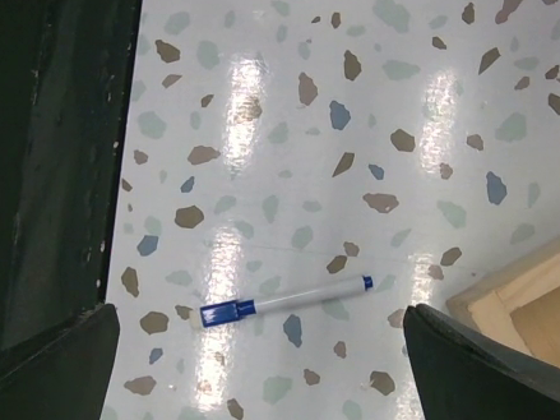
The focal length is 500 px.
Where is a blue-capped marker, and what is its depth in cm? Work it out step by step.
Location: (228, 312)
Edge pixels: (191, 319), (372, 281)
Span in the image = √((372 − 191)² + (319 − 281)²) = 185 px
True span ≈ 11.4 cm
Depth = focal length × true span / span in the image = 500 × 11.4 / 185 = 30.8 cm
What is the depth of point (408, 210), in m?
0.302
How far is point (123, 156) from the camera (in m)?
0.329
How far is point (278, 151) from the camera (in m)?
0.315
